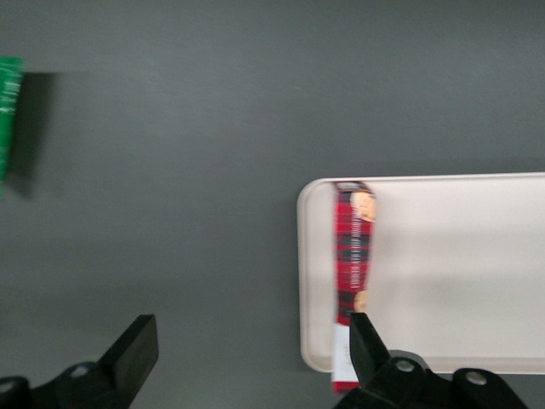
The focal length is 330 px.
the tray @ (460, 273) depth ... 40.7 cm.
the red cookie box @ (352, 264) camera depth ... 36.9 cm.
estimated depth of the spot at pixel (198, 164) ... 40.8 cm.
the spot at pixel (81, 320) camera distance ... 45.2 cm.
